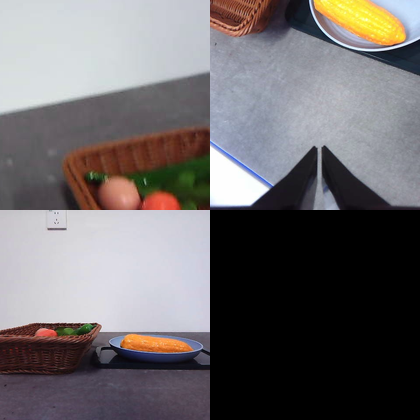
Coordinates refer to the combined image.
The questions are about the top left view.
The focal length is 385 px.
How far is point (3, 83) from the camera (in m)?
0.732
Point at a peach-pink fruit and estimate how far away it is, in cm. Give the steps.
Pixel: (119, 197)
Endpoints: (98, 198), (139, 198)
Span in the image = 139 - 98 = 41 px
Physical span ≈ 4.3 cm
Depth = focal length · physical span / span in the image = 385 · 4.3 / 41 = 40.4 cm
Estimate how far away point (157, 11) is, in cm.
75.0
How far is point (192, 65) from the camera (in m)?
0.822
